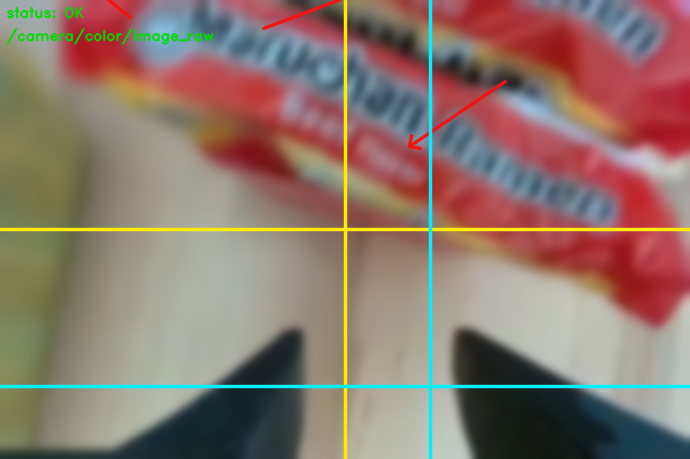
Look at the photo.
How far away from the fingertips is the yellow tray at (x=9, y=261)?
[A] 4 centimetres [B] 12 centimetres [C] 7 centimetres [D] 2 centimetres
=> B
